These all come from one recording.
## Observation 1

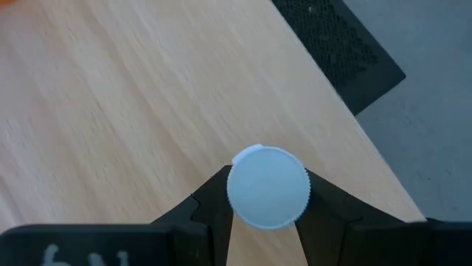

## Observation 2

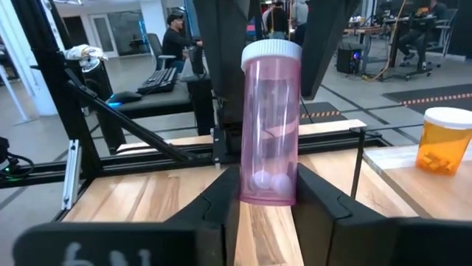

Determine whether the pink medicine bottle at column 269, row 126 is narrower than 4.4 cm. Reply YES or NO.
YES
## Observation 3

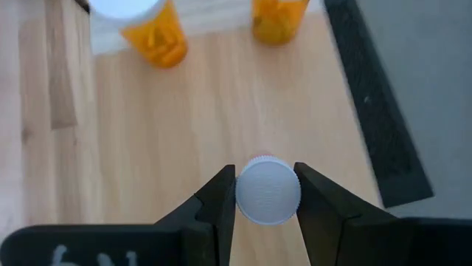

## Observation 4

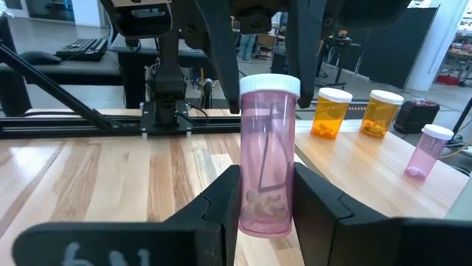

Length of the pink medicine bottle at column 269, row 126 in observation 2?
A ruler laid along the pink medicine bottle at column 269, row 126 in observation 2 would read about 6.4 cm.
